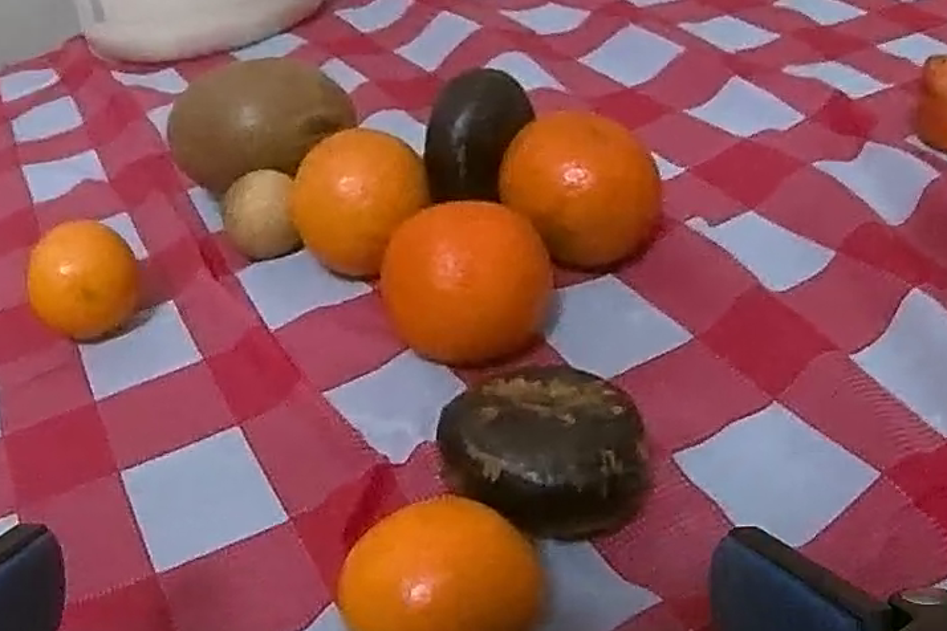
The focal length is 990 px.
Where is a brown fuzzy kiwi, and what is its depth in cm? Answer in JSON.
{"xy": [263, 119], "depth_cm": 28.3}
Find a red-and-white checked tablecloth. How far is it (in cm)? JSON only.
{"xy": [923, 442], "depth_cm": 18.1}
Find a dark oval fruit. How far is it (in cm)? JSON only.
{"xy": [479, 133], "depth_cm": 25.5}
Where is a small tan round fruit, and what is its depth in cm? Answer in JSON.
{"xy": [260, 212], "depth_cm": 26.8}
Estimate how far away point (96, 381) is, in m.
0.246
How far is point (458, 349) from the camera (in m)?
0.218
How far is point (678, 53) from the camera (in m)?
0.350
